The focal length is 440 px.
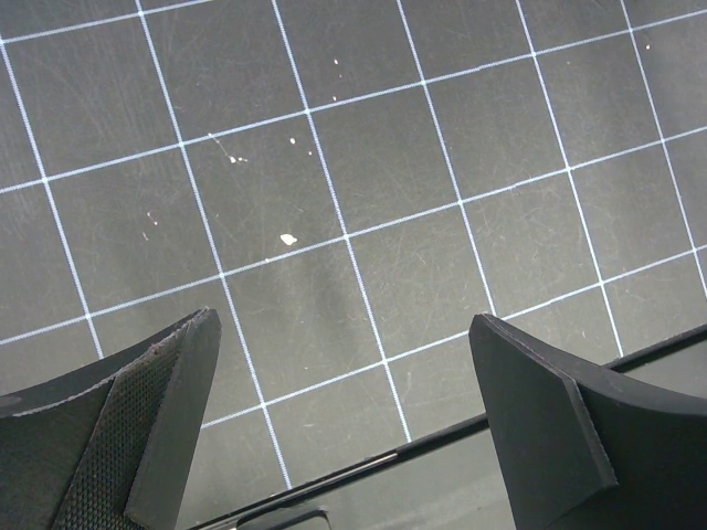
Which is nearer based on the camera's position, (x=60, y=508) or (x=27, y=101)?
(x=60, y=508)

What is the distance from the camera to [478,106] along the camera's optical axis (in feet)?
1.250

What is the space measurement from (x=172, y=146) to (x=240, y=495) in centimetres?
28.2

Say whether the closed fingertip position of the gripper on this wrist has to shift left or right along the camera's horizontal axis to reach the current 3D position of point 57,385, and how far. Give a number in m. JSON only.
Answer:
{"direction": "left", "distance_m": 0.055}

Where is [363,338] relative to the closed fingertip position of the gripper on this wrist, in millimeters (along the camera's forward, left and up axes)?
(211, -11, -41)

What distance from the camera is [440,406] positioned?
369 mm

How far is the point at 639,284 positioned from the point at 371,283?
25.4 cm

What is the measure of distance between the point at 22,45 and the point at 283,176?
0.712 ft

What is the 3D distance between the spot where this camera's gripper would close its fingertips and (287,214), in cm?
21.9

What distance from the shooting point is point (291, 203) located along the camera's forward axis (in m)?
0.354

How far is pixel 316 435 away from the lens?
35.2 cm

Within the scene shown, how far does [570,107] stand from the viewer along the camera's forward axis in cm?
39.5

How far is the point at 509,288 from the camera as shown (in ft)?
1.250

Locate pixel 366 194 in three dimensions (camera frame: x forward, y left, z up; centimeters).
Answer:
(36.3, -1.0, 6.1)

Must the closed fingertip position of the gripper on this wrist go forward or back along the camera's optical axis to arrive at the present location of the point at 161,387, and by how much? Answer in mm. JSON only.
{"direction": "back", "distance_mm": 46}

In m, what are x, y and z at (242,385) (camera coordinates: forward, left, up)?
(0.344, 0.089, -0.094)

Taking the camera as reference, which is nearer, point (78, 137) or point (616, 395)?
point (616, 395)

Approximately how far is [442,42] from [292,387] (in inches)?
12.65

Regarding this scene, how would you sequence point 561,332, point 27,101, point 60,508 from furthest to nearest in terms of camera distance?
point 561,332 → point 27,101 → point 60,508

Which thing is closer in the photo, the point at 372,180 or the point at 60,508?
the point at 60,508

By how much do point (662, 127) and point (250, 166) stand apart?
1.265 ft

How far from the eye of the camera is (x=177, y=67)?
1.124 ft

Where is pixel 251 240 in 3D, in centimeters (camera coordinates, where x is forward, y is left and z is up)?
(34.8, 8.3, 2.2)

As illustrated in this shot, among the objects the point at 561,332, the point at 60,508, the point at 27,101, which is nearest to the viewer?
the point at 60,508

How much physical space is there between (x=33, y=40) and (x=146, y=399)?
14.38 inches

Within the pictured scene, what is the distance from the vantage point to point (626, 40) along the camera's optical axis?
40.5cm

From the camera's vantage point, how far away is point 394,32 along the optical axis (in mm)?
371
